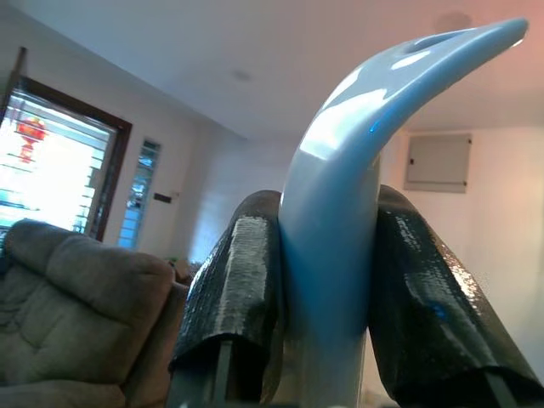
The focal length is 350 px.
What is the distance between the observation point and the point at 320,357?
0.254 feet

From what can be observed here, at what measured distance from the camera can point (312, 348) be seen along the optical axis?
7.7 cm

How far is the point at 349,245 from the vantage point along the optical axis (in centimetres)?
6.8

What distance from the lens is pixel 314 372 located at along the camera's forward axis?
0.262ft

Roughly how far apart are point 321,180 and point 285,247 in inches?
0.65

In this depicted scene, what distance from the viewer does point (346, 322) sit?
7.4 centimetres

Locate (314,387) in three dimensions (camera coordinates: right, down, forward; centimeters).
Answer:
(1.0, 4.6, 8.2)

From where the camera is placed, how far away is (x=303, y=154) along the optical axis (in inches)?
2.83

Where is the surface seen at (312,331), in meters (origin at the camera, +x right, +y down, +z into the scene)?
(0.009, 0.030, 0.075)

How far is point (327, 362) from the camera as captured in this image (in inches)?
3.08

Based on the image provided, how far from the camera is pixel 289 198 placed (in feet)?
0.238

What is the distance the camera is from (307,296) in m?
0.072

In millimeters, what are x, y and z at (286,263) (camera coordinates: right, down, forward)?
(3, 14, 72)

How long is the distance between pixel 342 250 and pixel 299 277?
0.036ft
